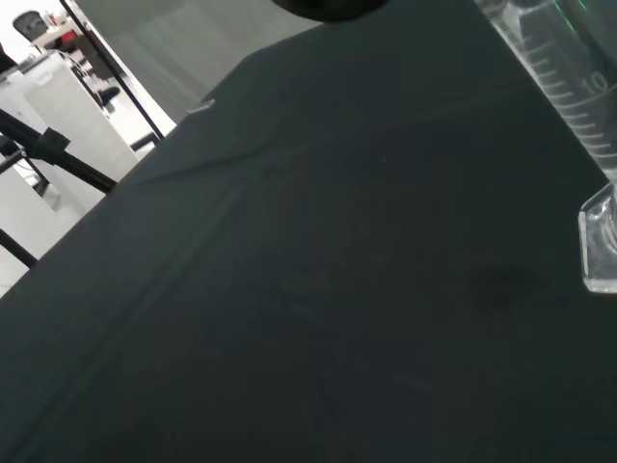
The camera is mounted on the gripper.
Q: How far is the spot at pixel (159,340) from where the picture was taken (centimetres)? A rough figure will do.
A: 38 centimetres
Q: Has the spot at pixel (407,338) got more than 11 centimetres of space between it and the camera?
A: yes
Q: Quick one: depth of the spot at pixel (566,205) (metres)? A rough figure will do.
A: 0.30 metres
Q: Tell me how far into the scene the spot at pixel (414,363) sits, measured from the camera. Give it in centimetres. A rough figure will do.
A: 26 centimetres
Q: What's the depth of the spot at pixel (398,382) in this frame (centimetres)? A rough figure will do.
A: 26 centimetres
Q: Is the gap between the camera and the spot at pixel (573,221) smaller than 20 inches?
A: yes
